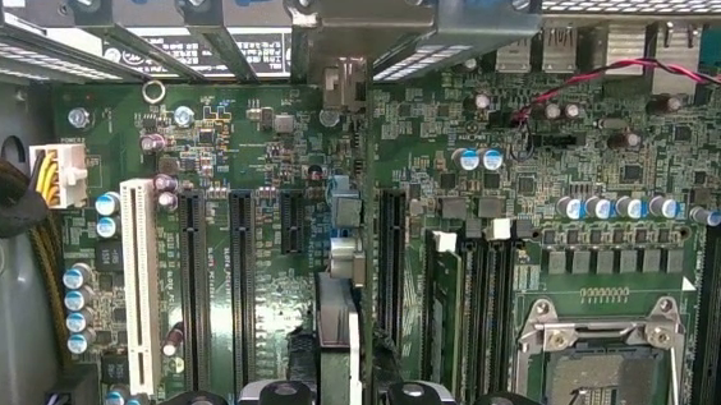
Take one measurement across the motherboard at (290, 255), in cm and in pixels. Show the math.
Actual size ≈ 27.3 cm
Edges: (64, 248), (703, 268)
Apparent size = √((703 − 64)² + (268 − 248)²) = 639 px
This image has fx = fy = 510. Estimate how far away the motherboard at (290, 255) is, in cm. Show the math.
Depth = focal length × actual size ÷ apparent size = 510 × 27.3 ÷ 639 = 21.8 cm
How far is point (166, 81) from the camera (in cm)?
19.8
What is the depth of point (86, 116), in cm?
19.9
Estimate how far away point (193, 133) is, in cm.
20.2
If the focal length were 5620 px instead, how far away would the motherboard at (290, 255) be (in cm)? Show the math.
Depth = focal length × actual size ÷ apparent size = 5620 × 27.3 ÷ 639 = 240.1 cm
